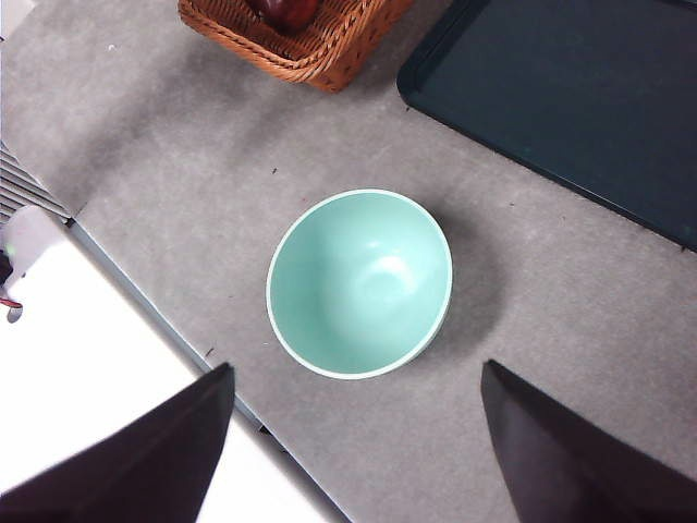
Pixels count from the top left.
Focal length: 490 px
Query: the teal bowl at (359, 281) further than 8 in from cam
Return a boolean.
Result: True
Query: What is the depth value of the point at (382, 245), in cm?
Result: 34.6
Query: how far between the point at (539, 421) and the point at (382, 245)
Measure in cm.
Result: 25.9
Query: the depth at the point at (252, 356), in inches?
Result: 14.4
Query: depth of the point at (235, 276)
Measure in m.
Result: 0.396
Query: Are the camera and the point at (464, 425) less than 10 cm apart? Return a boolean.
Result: False
